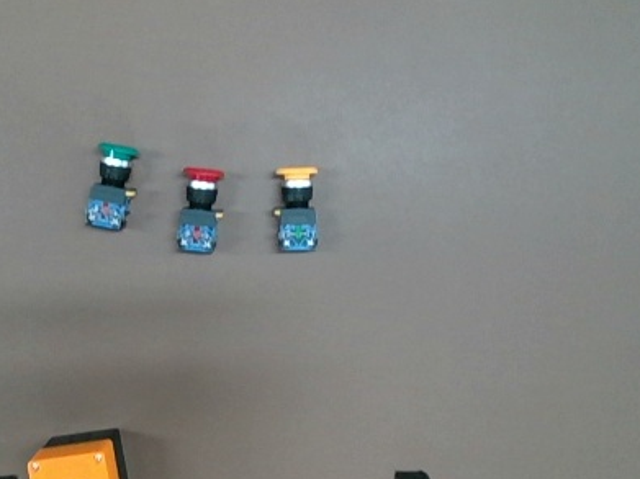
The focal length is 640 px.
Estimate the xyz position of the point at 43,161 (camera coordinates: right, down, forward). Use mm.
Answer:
(-265, -76, 582)

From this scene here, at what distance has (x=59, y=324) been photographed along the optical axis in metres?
0.59

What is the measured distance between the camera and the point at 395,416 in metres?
0.63

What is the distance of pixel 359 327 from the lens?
62.0cm

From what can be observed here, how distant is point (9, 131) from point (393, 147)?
1.203 ft

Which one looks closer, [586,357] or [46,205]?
[46,205]

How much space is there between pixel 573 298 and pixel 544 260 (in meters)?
0.05

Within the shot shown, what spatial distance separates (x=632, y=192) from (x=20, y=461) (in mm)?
652

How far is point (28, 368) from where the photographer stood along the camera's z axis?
593 millimetres

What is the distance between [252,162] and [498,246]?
24.7 cm

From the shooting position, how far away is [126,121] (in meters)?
0.59

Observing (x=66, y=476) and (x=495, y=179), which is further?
(x=495, y=179)

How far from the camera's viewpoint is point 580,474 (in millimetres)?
649

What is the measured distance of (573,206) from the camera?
2.067 ft

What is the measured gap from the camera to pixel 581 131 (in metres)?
0.62

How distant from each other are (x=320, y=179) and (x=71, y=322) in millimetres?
279

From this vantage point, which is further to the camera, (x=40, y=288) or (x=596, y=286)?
(x=596, y=286)

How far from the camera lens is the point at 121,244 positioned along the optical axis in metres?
0.59

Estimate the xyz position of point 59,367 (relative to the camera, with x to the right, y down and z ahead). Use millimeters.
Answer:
(-256, 126, 596)

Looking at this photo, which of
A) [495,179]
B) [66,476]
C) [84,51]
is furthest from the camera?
[495,179]

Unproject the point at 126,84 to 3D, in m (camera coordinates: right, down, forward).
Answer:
(-0.182, -0.147, 0.585)

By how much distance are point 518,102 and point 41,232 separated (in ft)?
1.54

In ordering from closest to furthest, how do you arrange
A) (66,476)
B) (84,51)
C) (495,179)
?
1. (66,476)
2. (84,51)
3. (495,179)
